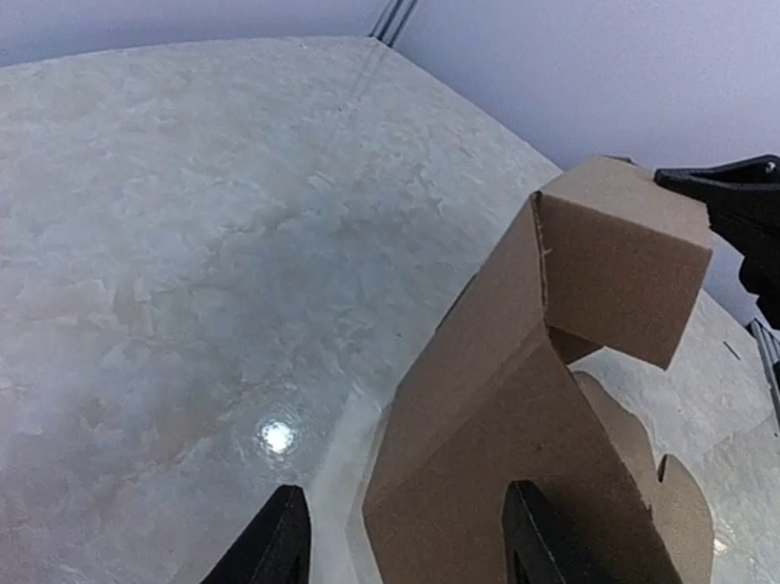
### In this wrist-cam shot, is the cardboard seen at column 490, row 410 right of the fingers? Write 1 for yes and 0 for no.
1

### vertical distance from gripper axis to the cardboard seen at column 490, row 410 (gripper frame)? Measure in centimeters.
In the eye-in-hand camera, the up/down gap between the gripper's aim and the cardboard seen at column 490, row 410 is 1.0 centimetres up.

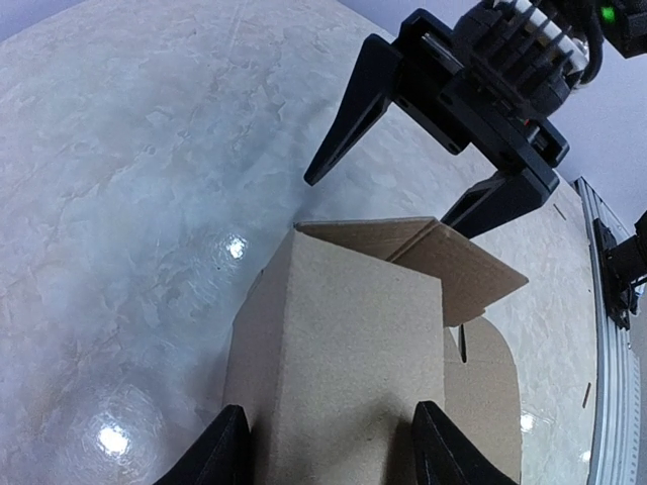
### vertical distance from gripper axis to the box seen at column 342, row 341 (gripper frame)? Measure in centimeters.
In the eye-in-hand camera, the up/down gap between the gripper's aim and the box seen at column 342, row 341 is 2.1 centimetres up.

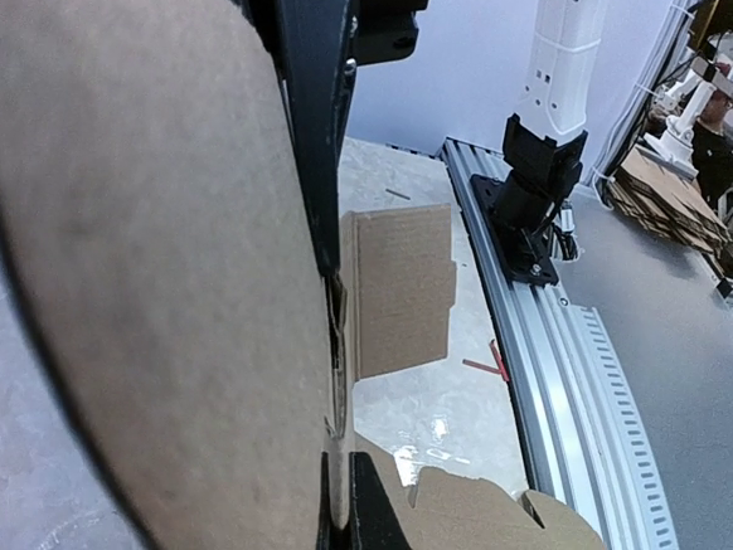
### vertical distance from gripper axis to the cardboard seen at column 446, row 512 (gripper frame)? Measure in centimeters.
In the eye-in-hand camera, the up/down gap between the gripper's aim and the cardboard seen at column 446, row 512 is 16.5 centimetres down.

